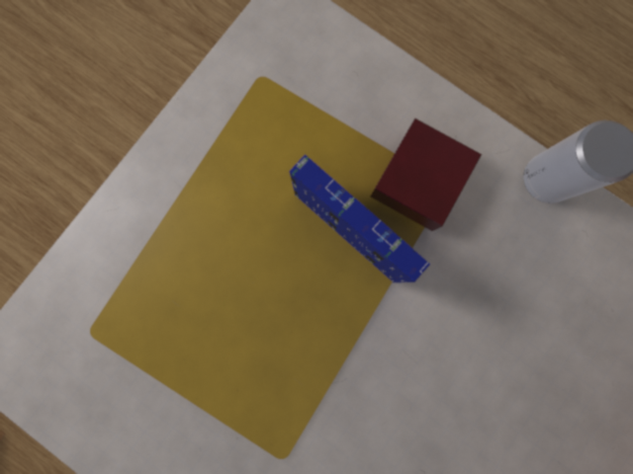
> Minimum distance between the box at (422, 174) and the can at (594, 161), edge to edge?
7.1 cm
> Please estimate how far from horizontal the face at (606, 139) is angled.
0°
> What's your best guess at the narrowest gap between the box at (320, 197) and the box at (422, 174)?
3.9 cm
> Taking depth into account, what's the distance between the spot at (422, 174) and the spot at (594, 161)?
17.3 cm
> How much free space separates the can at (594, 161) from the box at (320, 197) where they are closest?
18.8 cm
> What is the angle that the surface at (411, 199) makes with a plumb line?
90°
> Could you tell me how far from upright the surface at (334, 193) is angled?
90°
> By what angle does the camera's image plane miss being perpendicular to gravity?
6°
